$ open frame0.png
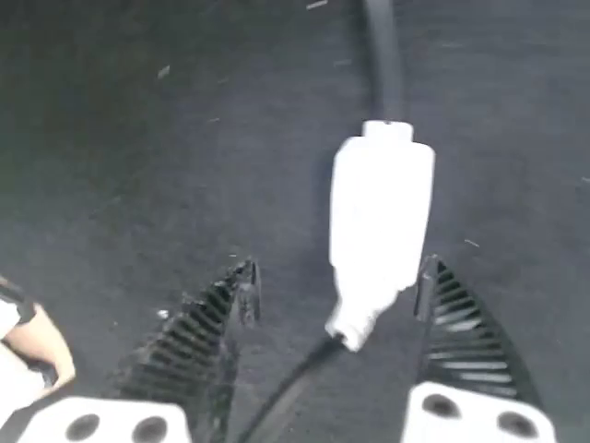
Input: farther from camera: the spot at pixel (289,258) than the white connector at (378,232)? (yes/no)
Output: yes
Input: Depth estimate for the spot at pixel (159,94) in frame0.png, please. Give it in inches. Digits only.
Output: 5.9
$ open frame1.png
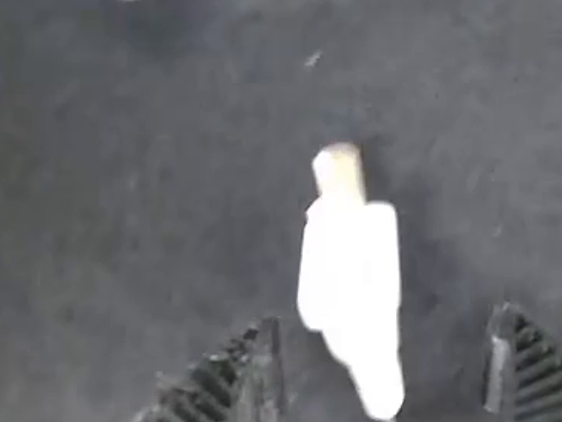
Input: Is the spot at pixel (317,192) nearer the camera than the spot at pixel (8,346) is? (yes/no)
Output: yes
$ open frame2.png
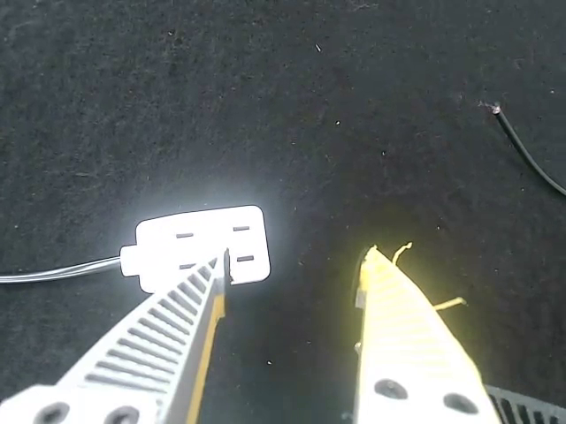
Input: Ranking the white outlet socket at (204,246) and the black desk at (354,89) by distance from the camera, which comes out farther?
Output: black desk
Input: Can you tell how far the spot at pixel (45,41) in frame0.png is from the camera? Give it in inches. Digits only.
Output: 5.7
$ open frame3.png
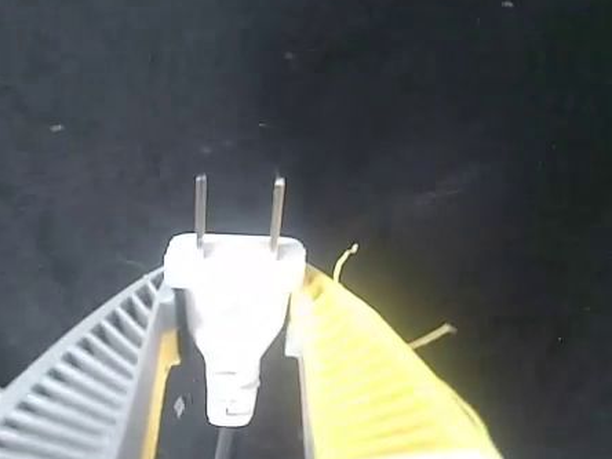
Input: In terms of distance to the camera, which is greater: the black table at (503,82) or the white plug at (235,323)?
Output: black table
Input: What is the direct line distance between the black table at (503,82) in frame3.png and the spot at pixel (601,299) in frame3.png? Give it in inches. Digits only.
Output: 2.8
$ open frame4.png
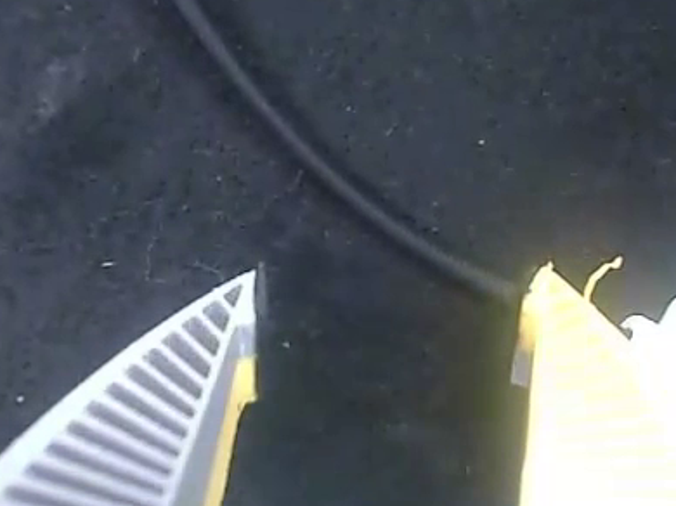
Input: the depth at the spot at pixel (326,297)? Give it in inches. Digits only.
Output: 5.5
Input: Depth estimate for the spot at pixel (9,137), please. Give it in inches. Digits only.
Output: 5.1
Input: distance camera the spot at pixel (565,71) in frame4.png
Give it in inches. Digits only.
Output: 5.5
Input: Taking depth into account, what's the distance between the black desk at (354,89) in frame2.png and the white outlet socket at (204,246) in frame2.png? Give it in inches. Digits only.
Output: 4.6
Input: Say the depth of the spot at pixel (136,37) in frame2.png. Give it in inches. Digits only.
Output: 7.9
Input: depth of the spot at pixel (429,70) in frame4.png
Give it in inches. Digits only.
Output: 5.4
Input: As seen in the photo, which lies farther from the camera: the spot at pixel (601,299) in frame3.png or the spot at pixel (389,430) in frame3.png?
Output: spot at pixel (601,299) in frame3.png
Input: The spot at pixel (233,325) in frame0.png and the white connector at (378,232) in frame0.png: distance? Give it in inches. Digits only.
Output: 2.6
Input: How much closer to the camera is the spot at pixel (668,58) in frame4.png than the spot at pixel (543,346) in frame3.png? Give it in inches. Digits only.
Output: 1.8
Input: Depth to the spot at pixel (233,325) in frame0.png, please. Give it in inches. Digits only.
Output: 4.1
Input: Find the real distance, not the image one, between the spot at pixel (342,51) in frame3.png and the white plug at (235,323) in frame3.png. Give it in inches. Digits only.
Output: 2.7
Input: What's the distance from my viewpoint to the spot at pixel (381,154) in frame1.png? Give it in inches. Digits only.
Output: 4.4
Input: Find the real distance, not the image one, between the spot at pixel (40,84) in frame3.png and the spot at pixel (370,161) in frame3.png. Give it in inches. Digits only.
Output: 3.2
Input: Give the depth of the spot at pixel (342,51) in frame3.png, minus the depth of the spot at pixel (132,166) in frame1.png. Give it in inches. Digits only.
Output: 1.0
